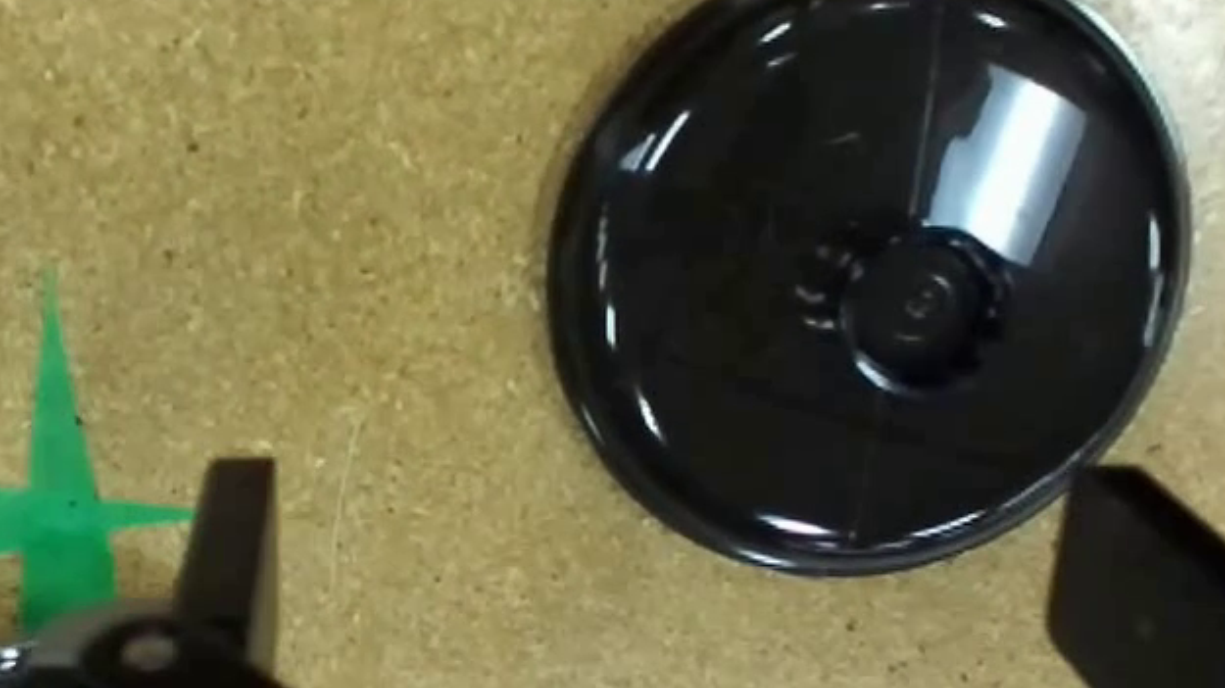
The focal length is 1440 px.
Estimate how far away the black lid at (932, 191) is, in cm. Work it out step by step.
Actual span ≈ 12.1 cm
Opposite edges: (633, 491), (1100, 24)
Span in pixels = sqrt((1100 - 633)^2 + (491 - 24)^2) = 660 px
Depth = focal length * actual span / span in pixels = 1440 * 12.1 / 660 = 26.4 cm
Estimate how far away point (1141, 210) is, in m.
0.266
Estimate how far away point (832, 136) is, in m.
0.261
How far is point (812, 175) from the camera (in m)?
0.262
